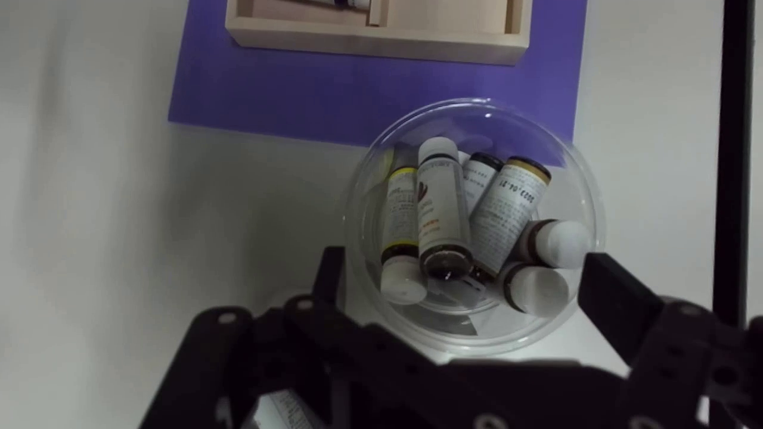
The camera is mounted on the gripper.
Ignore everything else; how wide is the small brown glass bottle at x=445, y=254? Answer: It measures about 2.2 centimetres.
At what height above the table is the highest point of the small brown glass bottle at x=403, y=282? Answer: Its top is 7.5 centimetres up.
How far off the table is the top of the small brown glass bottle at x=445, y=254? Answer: It reaches 8.7 centimetres.
